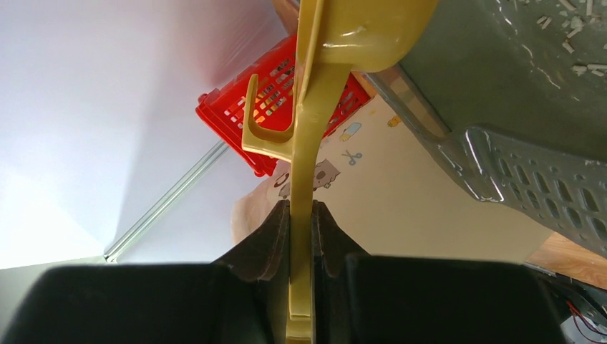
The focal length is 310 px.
Tell me the distance between the camera and the surface at (507, 136). Report lengths in inches. Roughly is fine. Return JSON. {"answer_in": 6}
Determine the distance from the surface at (500, 238) to the surface at (171, 170). Report lengths in inches. Roughly is fine. Return JSON. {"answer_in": 36}
Which is farther away in this picture, the surface at (500, 238) or the surface at (134, 115)? Return JSON. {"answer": "surface at (134, 115)"}
